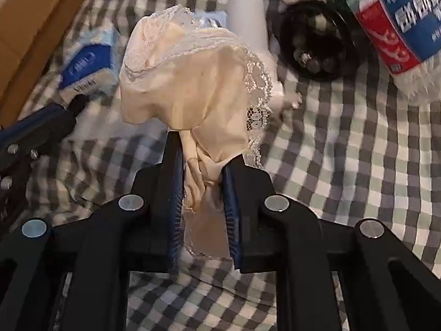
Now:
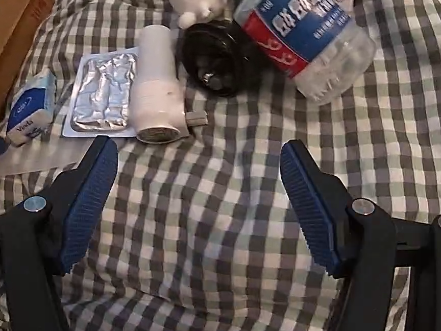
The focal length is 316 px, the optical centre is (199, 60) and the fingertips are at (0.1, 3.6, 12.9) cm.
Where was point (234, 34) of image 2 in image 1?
[346, 19]
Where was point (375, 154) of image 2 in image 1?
out of view
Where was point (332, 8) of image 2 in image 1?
out of view
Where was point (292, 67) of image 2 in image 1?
[401, 64]
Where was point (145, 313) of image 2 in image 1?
[201, 303]
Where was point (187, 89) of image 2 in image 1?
[279, 67]
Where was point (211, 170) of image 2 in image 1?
[303, 159]
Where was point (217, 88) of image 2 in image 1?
[315, 71]
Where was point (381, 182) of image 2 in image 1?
out of view
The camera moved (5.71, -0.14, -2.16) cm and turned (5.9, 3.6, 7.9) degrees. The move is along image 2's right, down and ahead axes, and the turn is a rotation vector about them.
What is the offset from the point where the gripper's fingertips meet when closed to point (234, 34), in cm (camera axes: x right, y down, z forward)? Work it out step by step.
Same point in image 1: (346, 19)
Lens distortion: too large to triangulate
Depth: about 22.3 cm
Right of the camera = (x - centre x) * depth / focal length = (234 - 199) * 22.3 / 316 = 2.5 cm
Down from the camera = (y - centre y) * depth / focal length = (34 - 60) * 22.3 / 316 = -1.8 cm
Offset = (right, down, depth) - fingertips = (2.5, -1.8, 22.3) - (0.1, 3.6, 12.9) = (2.4, -5.4, 9.4) cm
Would the fingertips close on that exact spot? no
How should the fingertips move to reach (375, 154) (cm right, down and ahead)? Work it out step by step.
Same point in image 1: out of view, so can't triangulate
Depth: about 17.7 cm
Right of the camera: about 11.5 cm
Down from the camera: about 6.2 cm
Offset = (right, down, depth) - fingertips = (11.5, 6.2, 17.7) - (0.1, 3.6, 12.9) = (11.4, 2.6, 4.8) cm
Would the fingertips close on that exact spot? no
